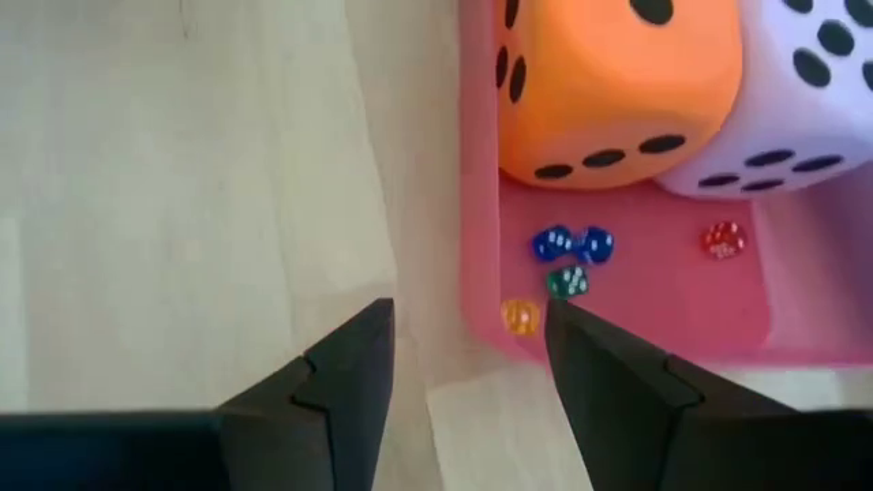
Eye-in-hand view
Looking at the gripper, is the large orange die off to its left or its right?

right

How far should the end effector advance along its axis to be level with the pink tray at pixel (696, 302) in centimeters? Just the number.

10.5

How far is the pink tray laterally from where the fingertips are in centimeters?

12.4 right

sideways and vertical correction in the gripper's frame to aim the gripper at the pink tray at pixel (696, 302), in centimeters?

12.4 right and 5.1 down

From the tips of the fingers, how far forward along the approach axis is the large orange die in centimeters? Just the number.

6.1

